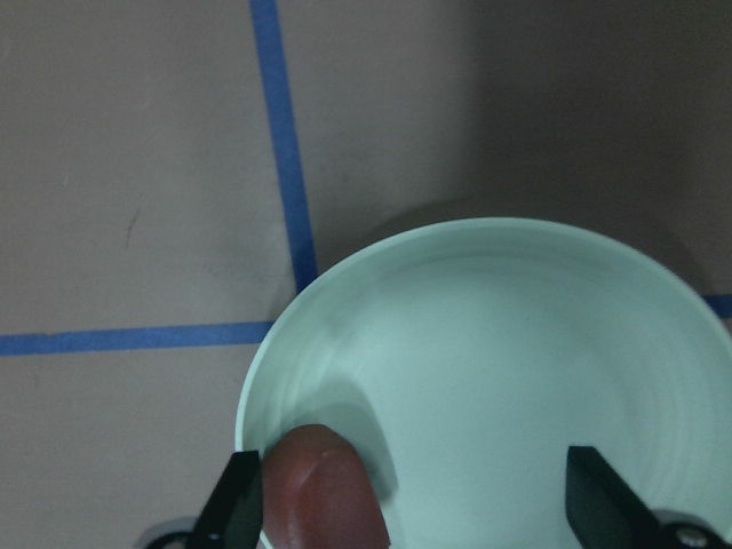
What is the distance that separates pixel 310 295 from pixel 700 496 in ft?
0.57

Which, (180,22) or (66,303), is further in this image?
(66,303)

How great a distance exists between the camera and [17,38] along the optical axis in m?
0.19

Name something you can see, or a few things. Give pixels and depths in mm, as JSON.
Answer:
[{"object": "bun", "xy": [325, 493], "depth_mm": 183}]

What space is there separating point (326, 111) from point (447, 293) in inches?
3.11

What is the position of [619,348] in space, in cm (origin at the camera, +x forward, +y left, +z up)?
(20.2, -9.5, -2.7)

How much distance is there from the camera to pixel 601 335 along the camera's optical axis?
20.1 cm

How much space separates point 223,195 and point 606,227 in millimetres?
142

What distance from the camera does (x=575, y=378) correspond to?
20.7 cm

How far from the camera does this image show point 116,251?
0.21 meters

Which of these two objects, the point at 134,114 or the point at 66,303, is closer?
the point at 134,114

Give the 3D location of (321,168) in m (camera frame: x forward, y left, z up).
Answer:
(0.193, 0.017, 0.039)

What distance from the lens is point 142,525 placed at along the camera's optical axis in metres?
0.24

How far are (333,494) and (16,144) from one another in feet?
0.57

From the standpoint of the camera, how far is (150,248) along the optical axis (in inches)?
8.12

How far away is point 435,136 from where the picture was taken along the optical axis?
18.7 cm

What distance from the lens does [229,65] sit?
0.19 m

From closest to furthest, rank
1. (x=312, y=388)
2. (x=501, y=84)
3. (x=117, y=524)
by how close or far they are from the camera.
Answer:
(x=501, y=84) → (x=312, y=388) → (x=117, y=524)
